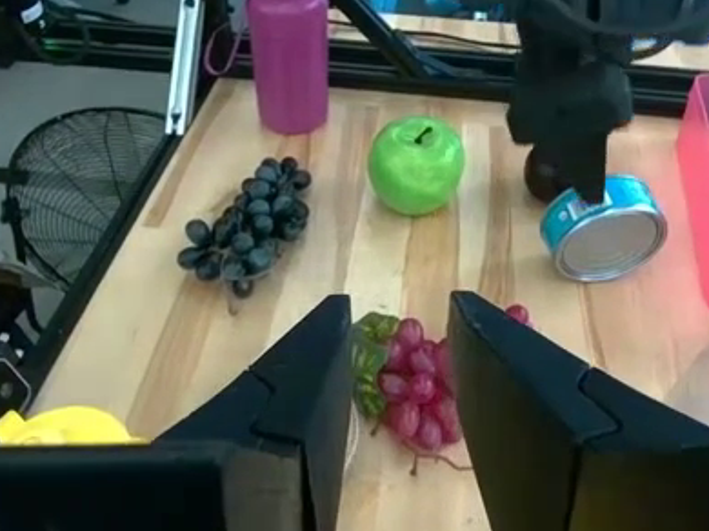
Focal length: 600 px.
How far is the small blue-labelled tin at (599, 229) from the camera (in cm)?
40.2
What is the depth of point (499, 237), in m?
0.498
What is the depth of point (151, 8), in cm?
249.4
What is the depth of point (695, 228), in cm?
49.4
